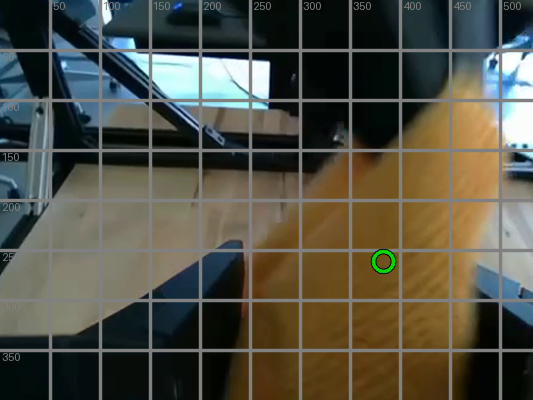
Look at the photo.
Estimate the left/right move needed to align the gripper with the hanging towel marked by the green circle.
right 0.5 centimetres

